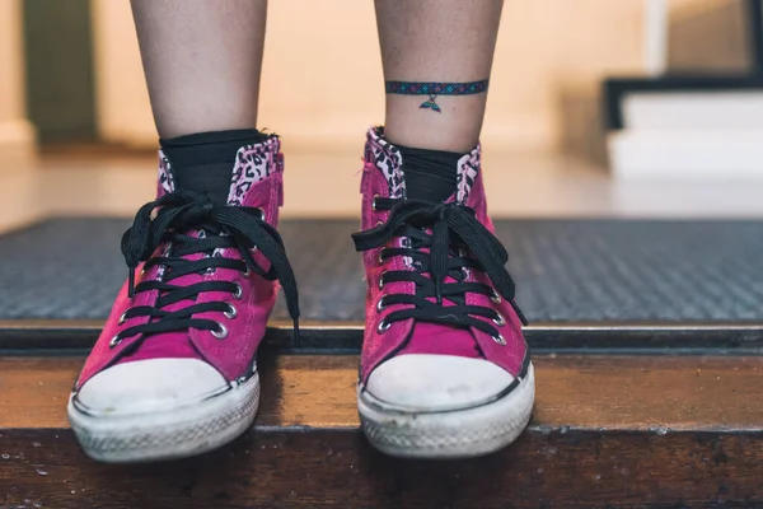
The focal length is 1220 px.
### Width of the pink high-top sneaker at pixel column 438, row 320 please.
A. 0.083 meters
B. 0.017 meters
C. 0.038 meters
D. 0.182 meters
A. 0.083 meters

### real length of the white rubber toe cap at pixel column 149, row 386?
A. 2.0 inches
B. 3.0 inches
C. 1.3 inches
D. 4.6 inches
B. 3.0 inches

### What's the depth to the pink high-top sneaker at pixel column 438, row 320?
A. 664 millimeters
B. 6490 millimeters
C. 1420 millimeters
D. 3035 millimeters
A. 664 millimeters

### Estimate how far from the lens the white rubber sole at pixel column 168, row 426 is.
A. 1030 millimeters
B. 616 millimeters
B. 616 millimeters

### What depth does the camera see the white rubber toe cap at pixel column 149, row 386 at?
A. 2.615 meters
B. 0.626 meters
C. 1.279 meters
B. 0.626 meters

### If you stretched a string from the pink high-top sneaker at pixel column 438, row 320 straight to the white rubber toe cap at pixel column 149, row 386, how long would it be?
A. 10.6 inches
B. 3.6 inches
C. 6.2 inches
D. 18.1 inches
C. 6.2 inches

